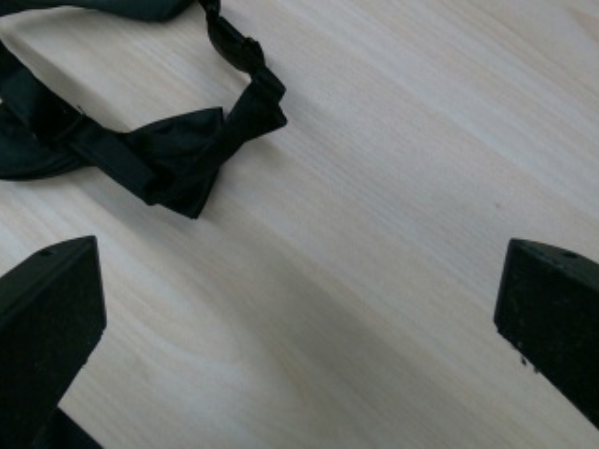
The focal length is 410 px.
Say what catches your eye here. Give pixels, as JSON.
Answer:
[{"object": "bow tie", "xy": [120, 141]}]

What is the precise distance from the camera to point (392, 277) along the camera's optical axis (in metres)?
0.17

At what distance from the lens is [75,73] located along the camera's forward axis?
173mm

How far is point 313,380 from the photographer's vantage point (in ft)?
0.52

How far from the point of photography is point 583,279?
0.07 m

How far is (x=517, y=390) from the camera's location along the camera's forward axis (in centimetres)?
16.1

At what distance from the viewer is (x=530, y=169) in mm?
172

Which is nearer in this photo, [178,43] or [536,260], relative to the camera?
[536,260]

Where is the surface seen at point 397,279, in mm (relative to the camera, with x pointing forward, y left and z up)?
(165, -38, -22)

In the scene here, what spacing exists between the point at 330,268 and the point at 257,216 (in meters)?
0.04

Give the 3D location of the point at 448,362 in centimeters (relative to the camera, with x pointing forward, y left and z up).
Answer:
(16.1, -5.7, -5.3)

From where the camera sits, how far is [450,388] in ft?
0.53

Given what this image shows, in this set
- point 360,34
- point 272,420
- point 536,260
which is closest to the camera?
point 536,260

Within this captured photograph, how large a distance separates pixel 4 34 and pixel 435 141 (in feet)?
0.65

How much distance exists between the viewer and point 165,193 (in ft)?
0.45

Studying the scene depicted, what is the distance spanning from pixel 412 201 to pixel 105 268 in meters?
0.13

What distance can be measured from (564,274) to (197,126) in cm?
12.5

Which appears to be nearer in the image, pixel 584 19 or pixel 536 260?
pixel 536 260
